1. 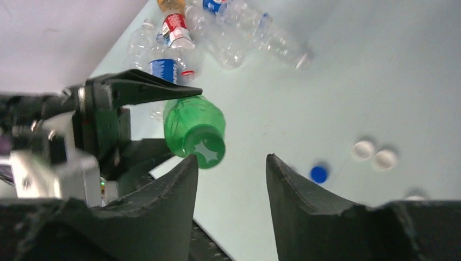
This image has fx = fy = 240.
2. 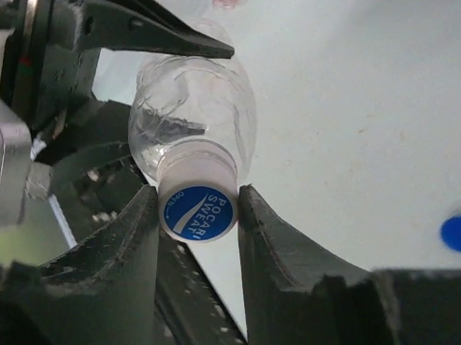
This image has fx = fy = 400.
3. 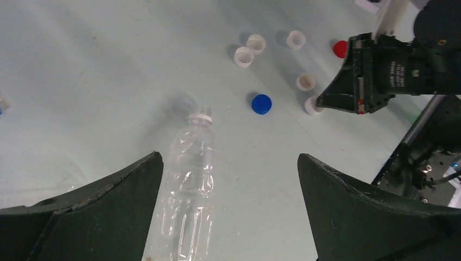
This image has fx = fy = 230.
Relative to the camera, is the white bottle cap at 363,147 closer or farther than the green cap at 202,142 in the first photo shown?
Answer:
farther
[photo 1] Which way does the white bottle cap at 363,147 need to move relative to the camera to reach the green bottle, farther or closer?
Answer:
closer
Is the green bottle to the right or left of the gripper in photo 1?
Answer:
left
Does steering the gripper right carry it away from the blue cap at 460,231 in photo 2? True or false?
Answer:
false
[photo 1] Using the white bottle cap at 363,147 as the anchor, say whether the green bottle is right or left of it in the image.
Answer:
left
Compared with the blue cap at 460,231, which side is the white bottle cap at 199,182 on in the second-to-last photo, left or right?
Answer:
left
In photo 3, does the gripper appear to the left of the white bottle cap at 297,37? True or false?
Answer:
true
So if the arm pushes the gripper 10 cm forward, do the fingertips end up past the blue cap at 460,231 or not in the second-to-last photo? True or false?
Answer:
true
